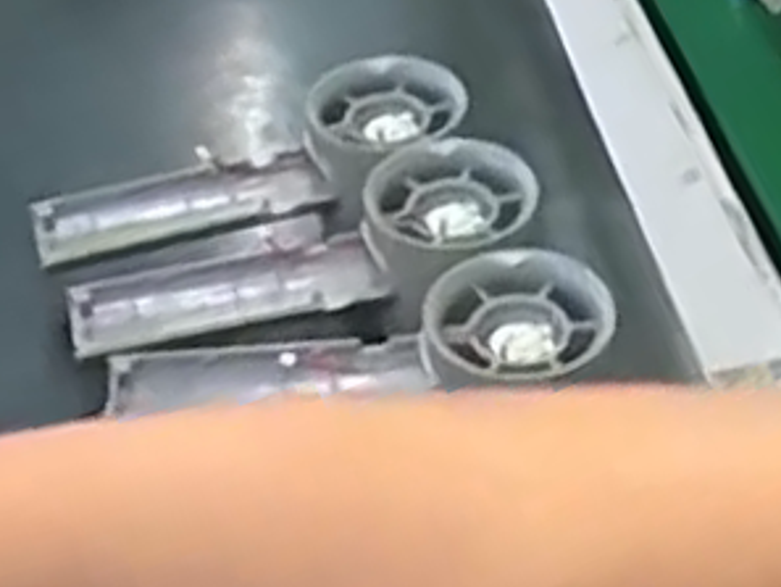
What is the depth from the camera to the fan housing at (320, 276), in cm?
54.0
